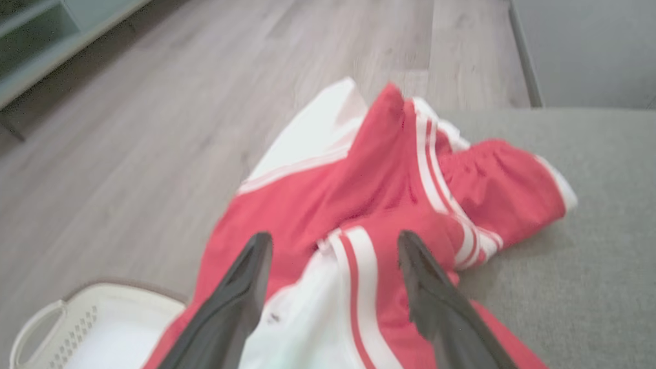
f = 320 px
Prompt: The spot at column 78, row 256 is less than 120 centimetres from camera, true?
Response: Yes

Prompt: Estimate the distance between the camera and the spot at column 402, row 325. Use centimeters. Write numbers in words.
Response: Thirteen centimetres

Prompt: quick check: the spot at column 441, row 13 or the spot at column 536, row 267 closer to cam?
Response: The spot at column 536, row 267

Prompt: How far is the spot at column 50, row 93 from me, looking through this camera in centimeters? Write numbers in words.
Response: One hundred fifty-one centimetres

